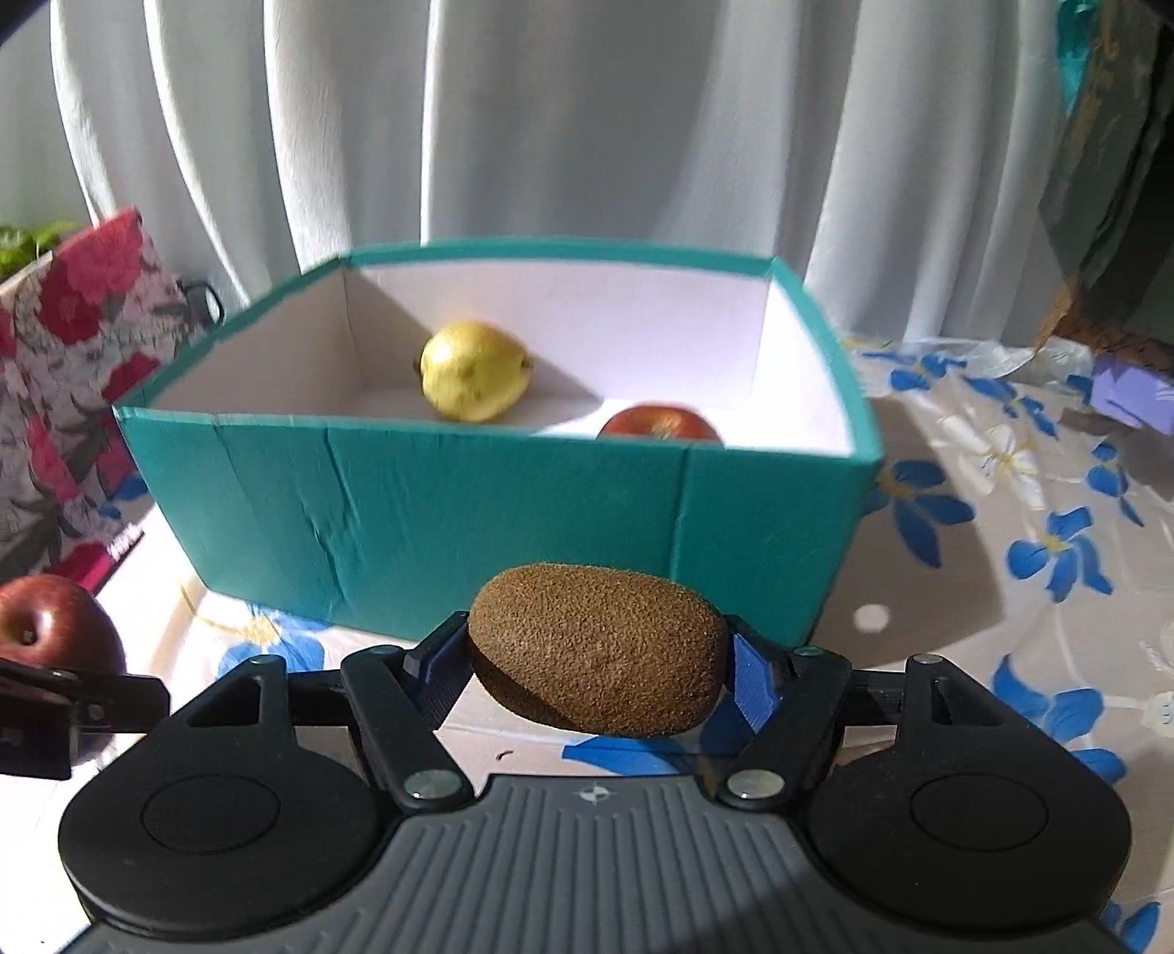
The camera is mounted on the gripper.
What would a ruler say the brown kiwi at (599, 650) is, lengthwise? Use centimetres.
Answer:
About 6cm, I think.
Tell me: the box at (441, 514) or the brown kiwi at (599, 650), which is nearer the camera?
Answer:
The brown kiwi is the nearer one.
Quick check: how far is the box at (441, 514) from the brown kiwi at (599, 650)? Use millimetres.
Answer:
Somewhere around 72mm.
